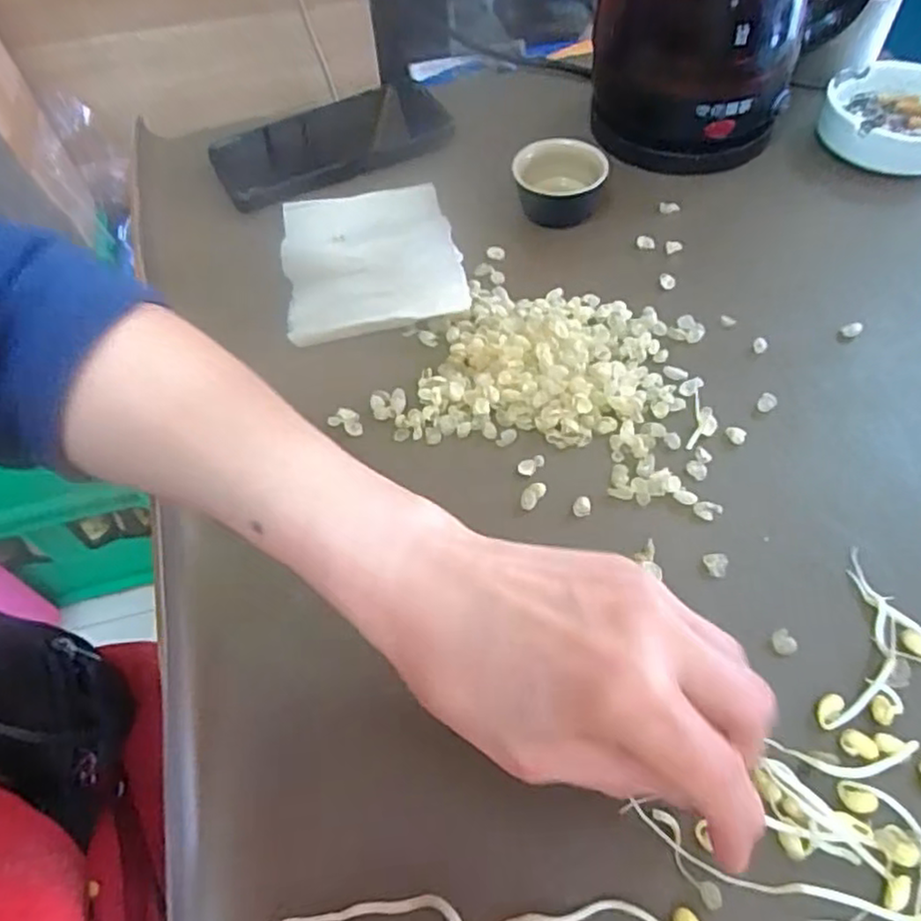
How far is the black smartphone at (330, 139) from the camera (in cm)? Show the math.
Opposite edges: (219, 182), (443, 106)
Real span across the view ≈ 17.0 cm
Apparent span = √((443 − 219)² + (182 − 106)²) = 237 px
Focal length ≈ 690 px
Distance from the camera = focal length × real span ÷ apparent span = 690 × 17.0 ÷ 237 = 49.5 cm
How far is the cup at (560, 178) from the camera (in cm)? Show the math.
Opposite edges: (511, 171), (610, 171)
Real span across the view ≈ 6.4 cm
Apparent span = 610 − 511 = 99 px
Distance from the camera = focal length × real span ÷ apparent span = 690 × 6.4 ÷ 99 = 44.6 cm
